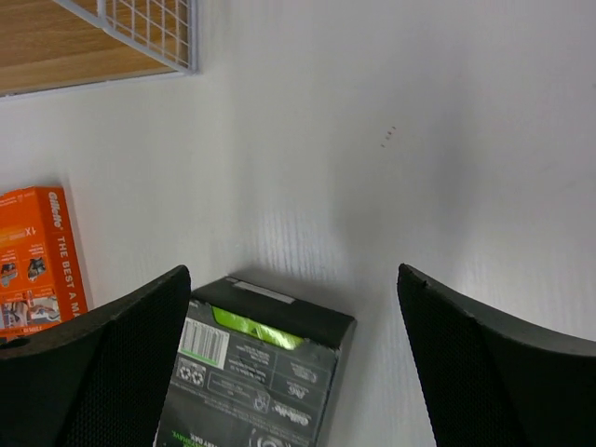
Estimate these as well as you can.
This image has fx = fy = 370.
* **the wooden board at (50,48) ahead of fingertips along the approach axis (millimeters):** 208
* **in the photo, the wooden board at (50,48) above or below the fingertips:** above
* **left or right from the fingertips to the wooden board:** left
